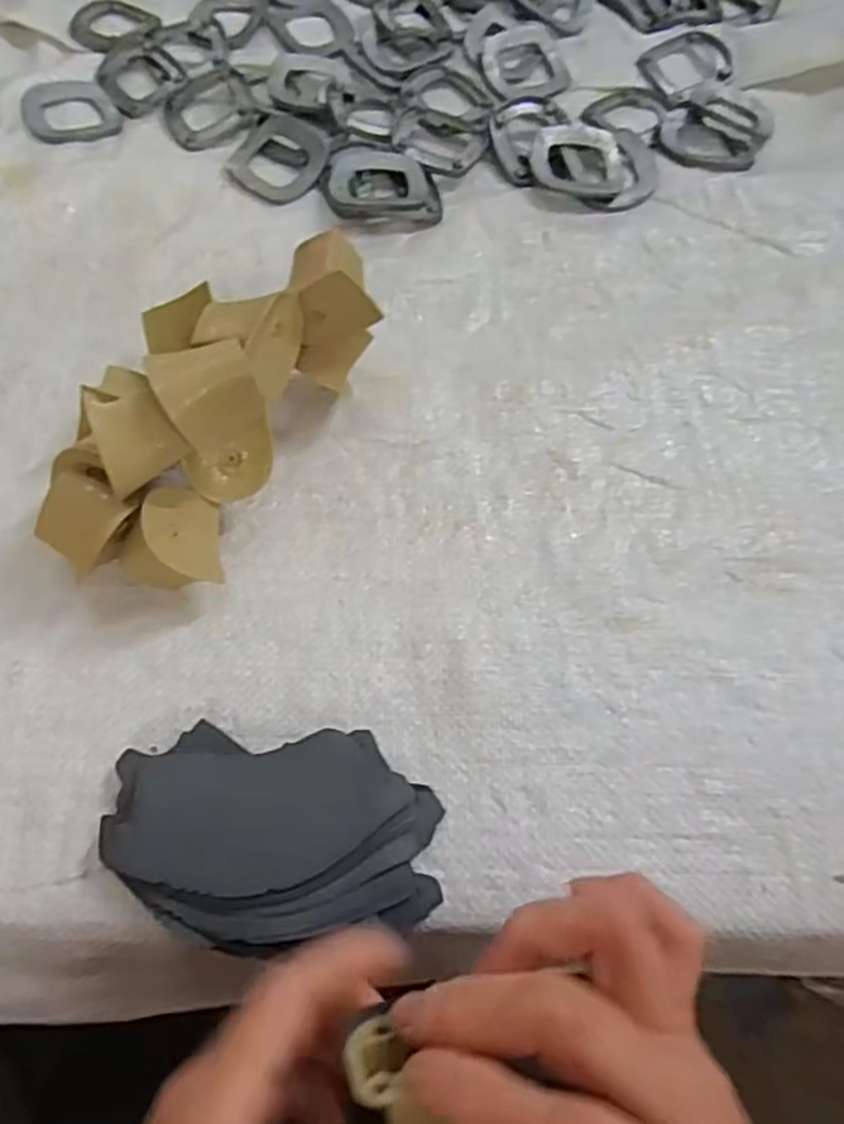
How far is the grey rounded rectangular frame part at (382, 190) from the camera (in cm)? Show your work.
Edge pixels: (321, 181), (437, 188)
True size: about 7.5 cm
Size in the image = sqrt((437 - 321)^2 + (188 - 181)^2) = 116 px
Focal length: about 760 px
Distance = focal length * true size / size in the image = 760 * 7.5 / 116 = 49.1 cm
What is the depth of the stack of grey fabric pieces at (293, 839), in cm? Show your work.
Edge pixels: (100, 819), (442, 819)
True size: about 14.0 cm
Size in the image = 442 - 100 = 342 px
Distance = focal length * true size / size in the image = 760 * 14.0 / 342 = 31.1 cm
